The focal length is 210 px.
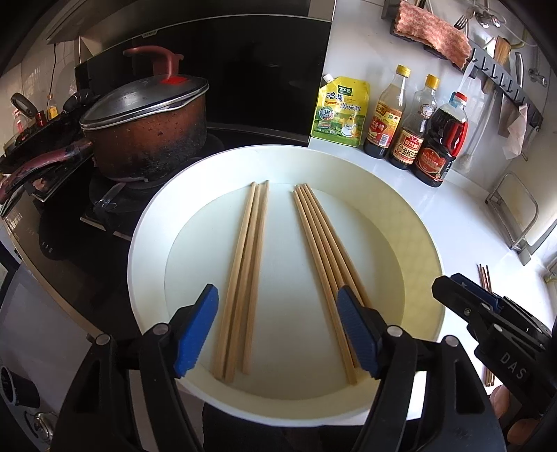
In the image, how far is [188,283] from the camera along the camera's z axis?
0.186m

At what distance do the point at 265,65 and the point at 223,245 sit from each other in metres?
0.392

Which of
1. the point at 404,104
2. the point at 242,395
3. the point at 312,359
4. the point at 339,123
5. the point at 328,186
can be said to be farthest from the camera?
the point at 339,123

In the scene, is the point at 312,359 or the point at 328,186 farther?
the point at 328,186

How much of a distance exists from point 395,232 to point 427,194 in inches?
10.83

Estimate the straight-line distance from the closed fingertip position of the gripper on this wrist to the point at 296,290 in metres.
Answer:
0.071

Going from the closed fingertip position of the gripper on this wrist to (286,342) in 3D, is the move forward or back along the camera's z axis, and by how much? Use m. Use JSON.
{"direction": "forward", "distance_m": 0.032}

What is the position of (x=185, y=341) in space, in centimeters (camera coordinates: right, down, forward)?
(-3.6, 4.2, 6.9)

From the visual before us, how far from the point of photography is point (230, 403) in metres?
0.088

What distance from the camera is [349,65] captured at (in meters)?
0.368

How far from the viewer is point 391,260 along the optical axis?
23.2cm

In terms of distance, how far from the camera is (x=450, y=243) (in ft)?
1.005

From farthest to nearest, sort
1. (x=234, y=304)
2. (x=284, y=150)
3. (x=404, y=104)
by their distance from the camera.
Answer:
(x=404, y=104) → (x=284, y=150) → (x=234, y=304)

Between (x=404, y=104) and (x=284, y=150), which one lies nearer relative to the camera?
(x=284, y=150)

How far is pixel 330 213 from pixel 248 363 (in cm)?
20.1

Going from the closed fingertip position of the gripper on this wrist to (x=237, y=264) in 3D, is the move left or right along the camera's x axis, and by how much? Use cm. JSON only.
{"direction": "left", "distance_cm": 3.9}

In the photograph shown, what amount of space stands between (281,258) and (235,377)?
0.408 feet

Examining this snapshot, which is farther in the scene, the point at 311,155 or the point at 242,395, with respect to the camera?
the point at 311,155

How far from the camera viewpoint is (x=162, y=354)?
59mm

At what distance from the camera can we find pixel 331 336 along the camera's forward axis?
16.9 centimetres

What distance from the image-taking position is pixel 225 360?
5.65 inches

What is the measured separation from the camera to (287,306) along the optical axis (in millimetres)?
185

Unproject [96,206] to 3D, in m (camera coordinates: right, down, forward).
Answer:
(-0.221, -0.033, 0.189)

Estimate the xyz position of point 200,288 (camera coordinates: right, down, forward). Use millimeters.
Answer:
(-73, 51, 186)

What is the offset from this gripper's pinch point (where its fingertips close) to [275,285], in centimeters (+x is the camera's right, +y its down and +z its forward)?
(-0.2, 1.5, 6.7)

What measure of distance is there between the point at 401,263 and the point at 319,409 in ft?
0.626

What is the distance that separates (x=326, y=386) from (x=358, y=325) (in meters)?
0.099
